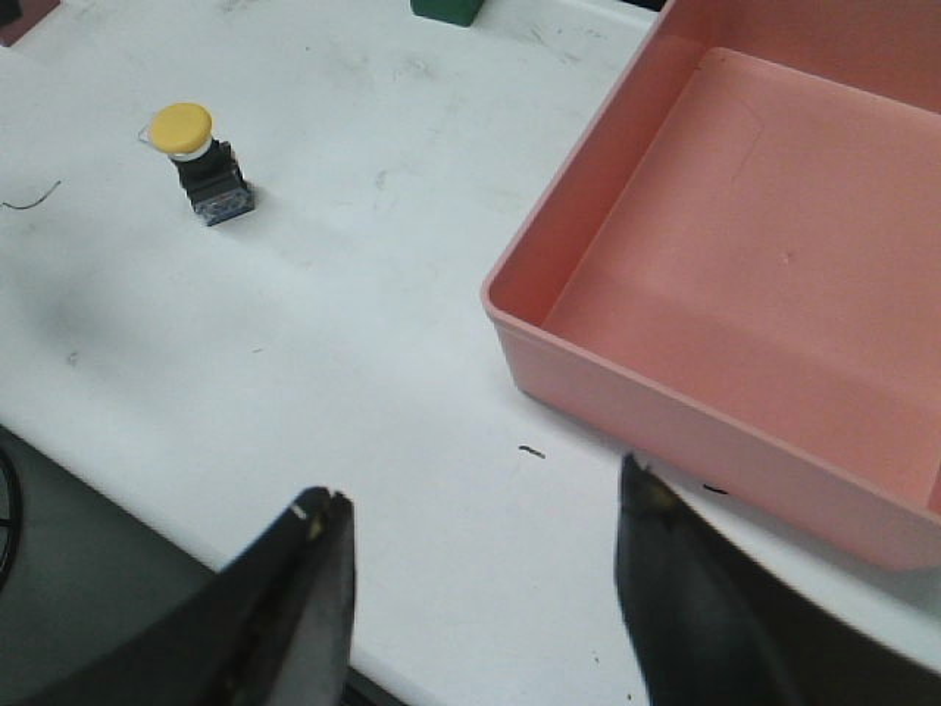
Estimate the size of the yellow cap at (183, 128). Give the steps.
Physical size: about 3.8 cm
Edge pixels: (149, 128), (210, 128)
Apparent size = 210 - 149 = 61 px
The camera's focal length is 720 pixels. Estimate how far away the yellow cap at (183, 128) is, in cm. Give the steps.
Depth = focal length * physical size / apparent size = 720 * 3.8 / 61 = 44.9 cm
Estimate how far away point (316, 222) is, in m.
0.484
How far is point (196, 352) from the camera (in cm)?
44.5
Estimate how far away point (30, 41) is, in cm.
59.2
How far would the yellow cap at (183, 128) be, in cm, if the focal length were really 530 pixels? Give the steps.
Depth = focal length * physical size / apparent size = 530 * 3.8 / 61 = 33.0 cm
